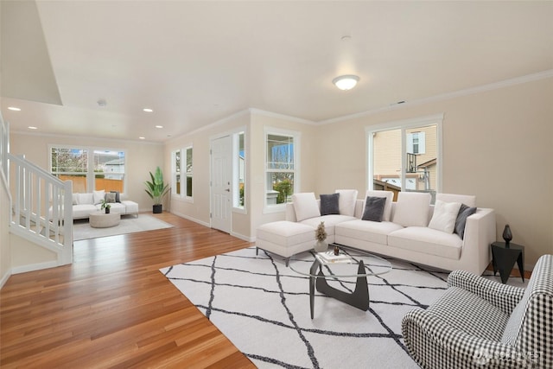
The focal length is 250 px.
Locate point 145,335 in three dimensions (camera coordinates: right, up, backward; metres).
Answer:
(-0.99, -1.15, -1.90)

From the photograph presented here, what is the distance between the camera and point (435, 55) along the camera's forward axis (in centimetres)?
269

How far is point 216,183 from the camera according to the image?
5.71m

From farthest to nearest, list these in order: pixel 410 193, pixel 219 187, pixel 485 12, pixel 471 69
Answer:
1. pixel 219 187
2. pixel 410 193
3. pixel 471 69
4. pixel 485 12

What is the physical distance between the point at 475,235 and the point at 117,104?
18.2ft

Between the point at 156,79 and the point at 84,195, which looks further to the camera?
the point at 84,195

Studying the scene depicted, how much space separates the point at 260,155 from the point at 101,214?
4.18 m

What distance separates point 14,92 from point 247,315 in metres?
4.93

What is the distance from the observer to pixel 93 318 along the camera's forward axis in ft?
7.02

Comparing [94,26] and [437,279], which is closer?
[94,26]

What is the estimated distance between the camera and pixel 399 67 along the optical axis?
297 cm

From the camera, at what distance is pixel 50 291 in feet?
8.63

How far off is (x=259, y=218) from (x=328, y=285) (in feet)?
8.37

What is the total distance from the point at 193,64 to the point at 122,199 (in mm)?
7054

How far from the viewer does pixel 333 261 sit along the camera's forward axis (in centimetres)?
235

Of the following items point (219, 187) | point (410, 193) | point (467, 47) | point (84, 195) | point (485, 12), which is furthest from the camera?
point (84, 195)

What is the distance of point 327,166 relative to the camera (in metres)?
5.70

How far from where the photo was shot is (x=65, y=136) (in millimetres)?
7254

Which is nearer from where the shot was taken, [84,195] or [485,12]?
[485,12]

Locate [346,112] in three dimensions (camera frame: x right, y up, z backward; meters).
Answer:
(1.43, 1.45, -5.07)

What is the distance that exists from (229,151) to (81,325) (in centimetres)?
376

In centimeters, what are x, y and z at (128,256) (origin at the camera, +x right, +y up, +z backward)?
(-225, -109, -380)

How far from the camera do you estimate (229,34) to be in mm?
2260
